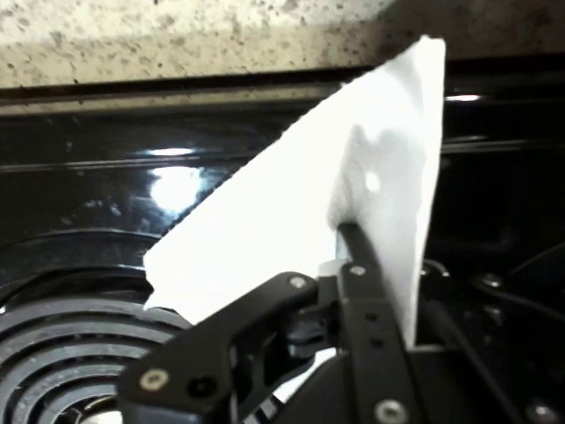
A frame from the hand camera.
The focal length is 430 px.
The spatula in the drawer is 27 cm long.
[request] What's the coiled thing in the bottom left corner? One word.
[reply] burner
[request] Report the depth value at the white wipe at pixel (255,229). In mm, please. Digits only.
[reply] 169
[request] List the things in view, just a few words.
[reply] gripper, white towel, black stove, coil burner, speckled counter
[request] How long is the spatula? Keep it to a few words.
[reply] 27 cm
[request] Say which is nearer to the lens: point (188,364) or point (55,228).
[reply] point (188,364)
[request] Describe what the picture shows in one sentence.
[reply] A black robotic gripper holds a white paper towel or cloth over a shiny black stovetop with a coil burner, next to a speckled countertop.
